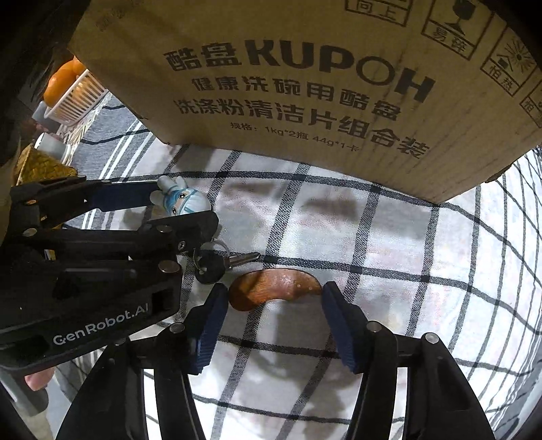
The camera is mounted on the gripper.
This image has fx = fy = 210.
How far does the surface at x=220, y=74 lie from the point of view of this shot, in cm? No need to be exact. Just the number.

7

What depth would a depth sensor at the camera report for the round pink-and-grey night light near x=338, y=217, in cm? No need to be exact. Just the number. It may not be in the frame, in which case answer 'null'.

null

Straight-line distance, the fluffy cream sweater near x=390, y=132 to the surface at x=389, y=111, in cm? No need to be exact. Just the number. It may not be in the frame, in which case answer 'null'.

null

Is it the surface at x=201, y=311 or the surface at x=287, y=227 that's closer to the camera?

surface at x=201, y=311

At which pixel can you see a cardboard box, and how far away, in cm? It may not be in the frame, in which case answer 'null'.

x=305, y=85, 6 cm

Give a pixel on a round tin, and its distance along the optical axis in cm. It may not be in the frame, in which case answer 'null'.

null

